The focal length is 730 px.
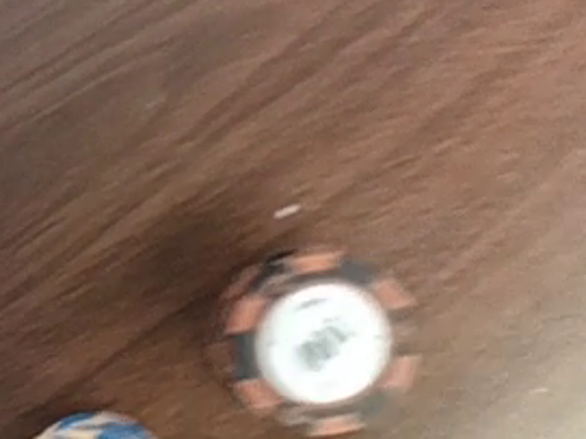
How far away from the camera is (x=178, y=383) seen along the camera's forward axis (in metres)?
0.193

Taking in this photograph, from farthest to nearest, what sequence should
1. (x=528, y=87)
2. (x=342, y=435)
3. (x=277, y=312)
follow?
(x=528, y=87)
(x=342, y=435)
(x=277, y=312)

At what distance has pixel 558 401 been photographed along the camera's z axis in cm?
20.2

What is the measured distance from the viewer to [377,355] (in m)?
0.159

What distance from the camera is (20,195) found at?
0.648 feet

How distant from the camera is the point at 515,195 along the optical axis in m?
0.213

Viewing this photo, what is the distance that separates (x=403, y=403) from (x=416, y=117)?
0.083 metres

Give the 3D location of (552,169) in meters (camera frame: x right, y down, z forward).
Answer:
(0.080, -0.014, 0.216)

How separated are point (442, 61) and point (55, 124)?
119 mm

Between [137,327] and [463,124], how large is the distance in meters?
0.112

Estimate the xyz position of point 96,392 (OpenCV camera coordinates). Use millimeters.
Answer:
(-52, 48, 190)

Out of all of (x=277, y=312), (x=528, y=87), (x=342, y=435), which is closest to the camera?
(x=277, y=312)

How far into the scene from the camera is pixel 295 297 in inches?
6.29

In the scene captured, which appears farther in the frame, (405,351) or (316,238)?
(316,238)

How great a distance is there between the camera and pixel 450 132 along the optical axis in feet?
0.704

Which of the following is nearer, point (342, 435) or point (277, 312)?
point (277, 312)

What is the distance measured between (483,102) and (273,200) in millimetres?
72

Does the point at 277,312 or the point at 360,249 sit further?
the point at 360,249

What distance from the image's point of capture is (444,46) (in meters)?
0.220

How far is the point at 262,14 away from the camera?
0.216 metres

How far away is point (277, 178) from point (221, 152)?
1.8 cm

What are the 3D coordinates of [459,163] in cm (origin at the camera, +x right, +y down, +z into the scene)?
(5.0, -1.6, 21.3)

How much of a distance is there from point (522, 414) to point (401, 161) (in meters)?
0.082
